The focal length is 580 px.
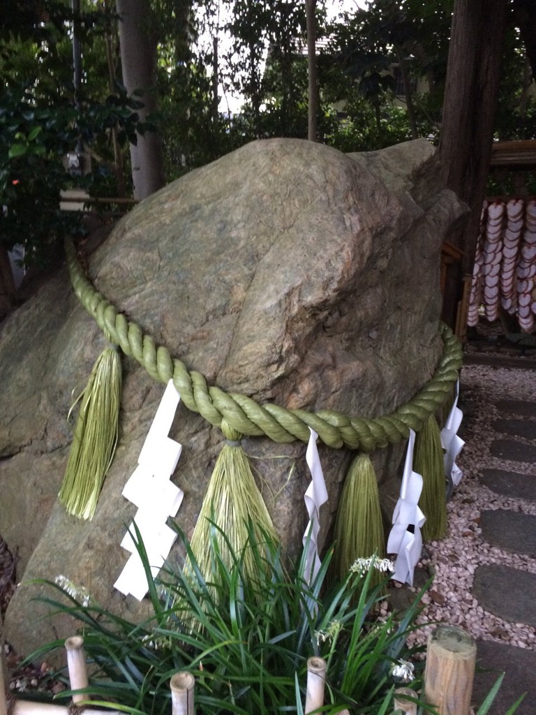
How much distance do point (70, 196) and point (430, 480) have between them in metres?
2.07

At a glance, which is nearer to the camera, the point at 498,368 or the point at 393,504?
the point at 393,504

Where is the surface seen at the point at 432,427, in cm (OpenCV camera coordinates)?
(60, 26, 212)

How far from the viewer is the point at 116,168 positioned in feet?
10.7

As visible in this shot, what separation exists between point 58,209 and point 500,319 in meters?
4.73

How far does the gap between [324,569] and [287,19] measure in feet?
14.4

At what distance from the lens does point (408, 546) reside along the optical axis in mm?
1863

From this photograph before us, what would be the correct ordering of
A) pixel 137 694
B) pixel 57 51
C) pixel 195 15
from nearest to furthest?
1. pixel 137 694
2. pixel 57 51
3. pixel 195 15

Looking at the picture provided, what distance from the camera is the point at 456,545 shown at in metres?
2.22

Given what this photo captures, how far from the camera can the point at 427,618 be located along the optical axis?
1.81m

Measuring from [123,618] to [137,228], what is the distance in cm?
124

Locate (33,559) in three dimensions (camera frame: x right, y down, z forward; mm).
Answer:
(-702, 606, 1741)

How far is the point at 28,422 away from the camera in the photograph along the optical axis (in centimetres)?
205

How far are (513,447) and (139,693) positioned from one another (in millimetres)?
2536

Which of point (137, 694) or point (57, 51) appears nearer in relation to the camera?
point (137, 694)

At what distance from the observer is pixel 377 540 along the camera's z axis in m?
1.80

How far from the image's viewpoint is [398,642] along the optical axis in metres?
1.38

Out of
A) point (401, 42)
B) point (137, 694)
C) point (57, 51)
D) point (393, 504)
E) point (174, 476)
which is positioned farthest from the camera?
point (401, 42)

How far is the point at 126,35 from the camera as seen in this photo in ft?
12.5

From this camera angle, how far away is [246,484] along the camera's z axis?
1542mm

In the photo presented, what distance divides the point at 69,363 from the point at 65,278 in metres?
0.47

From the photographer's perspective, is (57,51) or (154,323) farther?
(57,51)

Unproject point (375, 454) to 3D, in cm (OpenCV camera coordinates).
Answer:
(36, 32, 193)
